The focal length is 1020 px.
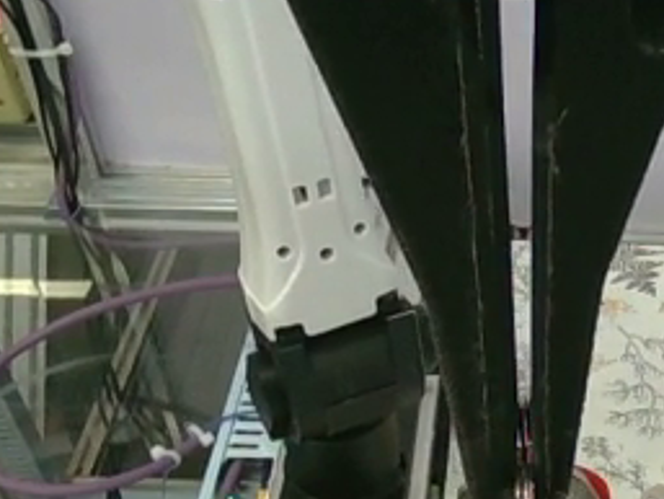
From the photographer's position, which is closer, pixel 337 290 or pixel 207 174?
pixel 337 290

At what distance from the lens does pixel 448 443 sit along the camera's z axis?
602mm

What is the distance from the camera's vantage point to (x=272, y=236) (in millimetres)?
447

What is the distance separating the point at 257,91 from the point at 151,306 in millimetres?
352

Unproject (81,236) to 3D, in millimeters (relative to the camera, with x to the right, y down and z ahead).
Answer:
(-183, -7, 811)

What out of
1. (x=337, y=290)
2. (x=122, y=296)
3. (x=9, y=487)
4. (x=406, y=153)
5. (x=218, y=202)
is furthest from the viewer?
(x=218, y=202)

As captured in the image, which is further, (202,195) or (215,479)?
(202,195)

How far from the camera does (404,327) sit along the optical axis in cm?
47.9

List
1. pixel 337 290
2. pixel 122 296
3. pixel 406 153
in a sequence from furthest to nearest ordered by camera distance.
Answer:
pixel 122 296, pixel 337 290, pixel 406 153

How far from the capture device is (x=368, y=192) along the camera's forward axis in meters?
0.453

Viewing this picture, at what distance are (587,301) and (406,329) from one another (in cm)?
35.9

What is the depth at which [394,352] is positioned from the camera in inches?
18.92

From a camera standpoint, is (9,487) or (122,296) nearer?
(9,487)

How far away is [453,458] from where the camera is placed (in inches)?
23.39

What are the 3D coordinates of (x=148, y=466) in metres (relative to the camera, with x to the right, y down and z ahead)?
(-0.103, 0.124, 0.595)

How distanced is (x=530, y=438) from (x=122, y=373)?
0.571 m

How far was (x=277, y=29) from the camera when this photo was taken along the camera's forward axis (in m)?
0.409

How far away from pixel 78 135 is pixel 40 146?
0.275 ft

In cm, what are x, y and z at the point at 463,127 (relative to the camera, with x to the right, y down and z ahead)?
(1.4, -1.3, 11.1)

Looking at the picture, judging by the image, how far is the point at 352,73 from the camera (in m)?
0.108

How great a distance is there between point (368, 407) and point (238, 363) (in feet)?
0.640

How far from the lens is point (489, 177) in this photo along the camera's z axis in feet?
0.377

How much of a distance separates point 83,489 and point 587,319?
50.0cm
